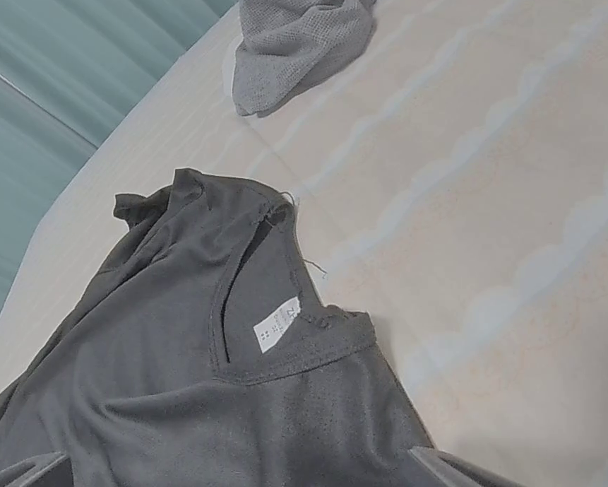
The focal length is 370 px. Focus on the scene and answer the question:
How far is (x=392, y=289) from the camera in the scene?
6.88 inches

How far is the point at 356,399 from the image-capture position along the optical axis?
14.1 cm

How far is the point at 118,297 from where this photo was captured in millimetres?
320

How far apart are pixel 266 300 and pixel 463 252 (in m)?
0.113

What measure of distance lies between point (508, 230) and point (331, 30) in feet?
0.793

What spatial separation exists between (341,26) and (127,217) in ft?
0.959

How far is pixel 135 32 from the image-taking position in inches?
50.82

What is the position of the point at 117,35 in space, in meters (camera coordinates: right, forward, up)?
(-0.722, 1.271, 0.874)

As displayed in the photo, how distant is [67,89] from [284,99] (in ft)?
4.776

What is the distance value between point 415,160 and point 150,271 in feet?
0.774

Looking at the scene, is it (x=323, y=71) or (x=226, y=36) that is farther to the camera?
(x=226, y=36)

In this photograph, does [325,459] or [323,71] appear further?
[323,71]

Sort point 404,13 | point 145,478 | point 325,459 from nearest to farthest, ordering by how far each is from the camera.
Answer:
point 325,459 → point 145,478 → point 404,13

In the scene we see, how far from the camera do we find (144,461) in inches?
7.42

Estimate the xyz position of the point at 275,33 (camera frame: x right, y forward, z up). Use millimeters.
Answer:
(-20, 324, 198)

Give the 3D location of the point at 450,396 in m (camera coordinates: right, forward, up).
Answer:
(0.058, 0.131, -0.057)

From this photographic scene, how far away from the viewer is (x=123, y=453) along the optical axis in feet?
0.664

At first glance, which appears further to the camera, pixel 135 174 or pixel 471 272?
pixel 135 174

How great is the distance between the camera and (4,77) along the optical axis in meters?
1.161

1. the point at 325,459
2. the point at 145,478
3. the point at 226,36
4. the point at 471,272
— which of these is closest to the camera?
the point at 325,459

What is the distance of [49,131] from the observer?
1.376m

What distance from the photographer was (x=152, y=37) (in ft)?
4.368

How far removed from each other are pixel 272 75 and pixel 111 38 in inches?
53.71
